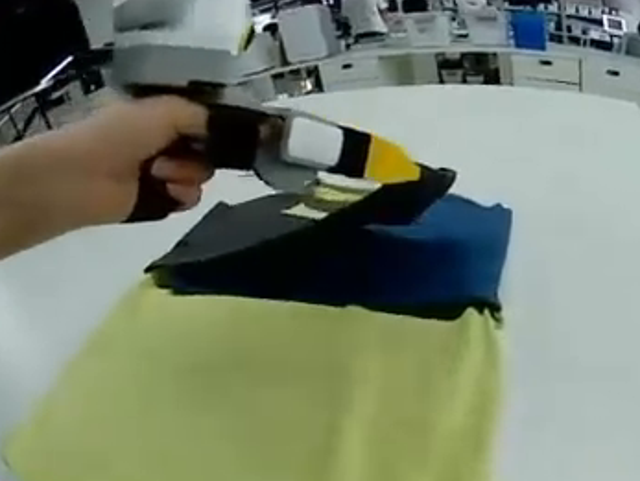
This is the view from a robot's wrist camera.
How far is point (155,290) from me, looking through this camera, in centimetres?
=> It's about 36.1 cm away.
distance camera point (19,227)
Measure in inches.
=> Roughly 5.5 in.
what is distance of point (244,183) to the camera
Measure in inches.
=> Depth: 22.3 in.
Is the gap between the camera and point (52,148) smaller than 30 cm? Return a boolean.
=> true
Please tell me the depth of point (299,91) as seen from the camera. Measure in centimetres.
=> 363.9 cm, roughly.
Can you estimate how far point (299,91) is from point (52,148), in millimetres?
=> My estimate is 3783 mm.
